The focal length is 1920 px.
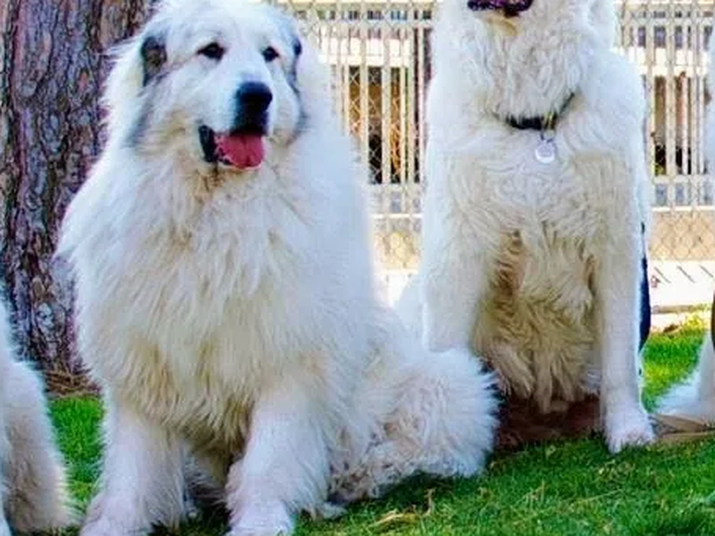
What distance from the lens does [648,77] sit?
1179 centimetres

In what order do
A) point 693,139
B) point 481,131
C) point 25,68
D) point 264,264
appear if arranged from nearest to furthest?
point 264,264 < point 481,131 < point 25,68 < point 693,139

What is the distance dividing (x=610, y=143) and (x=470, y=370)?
84cm

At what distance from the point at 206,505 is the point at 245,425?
48 centimetres

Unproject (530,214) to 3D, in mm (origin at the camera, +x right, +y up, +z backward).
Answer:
(551, 170, -6118)

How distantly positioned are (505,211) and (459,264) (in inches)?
10.2

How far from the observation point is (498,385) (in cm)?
651

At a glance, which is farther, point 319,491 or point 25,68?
point 25,68

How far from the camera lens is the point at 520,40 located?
20.1 feet

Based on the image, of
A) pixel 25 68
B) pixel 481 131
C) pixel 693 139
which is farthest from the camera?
pixel 693 139

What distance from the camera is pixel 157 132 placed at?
527 centimetres

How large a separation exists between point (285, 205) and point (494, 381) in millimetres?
1386

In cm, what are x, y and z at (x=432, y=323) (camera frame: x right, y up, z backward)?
(25, -18, -638)

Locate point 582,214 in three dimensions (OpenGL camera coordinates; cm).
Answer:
(72, 17, -612)

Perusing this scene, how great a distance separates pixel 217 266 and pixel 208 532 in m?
0.82

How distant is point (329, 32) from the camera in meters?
11.2

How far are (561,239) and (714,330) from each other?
82cm

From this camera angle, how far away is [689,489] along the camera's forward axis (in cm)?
531

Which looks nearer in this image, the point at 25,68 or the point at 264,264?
the point at 264,264

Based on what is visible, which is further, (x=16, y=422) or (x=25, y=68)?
(x=25, y=68)

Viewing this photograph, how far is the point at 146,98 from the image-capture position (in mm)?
5280

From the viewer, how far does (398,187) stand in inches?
460

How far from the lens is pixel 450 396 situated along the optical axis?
5913 millimetres
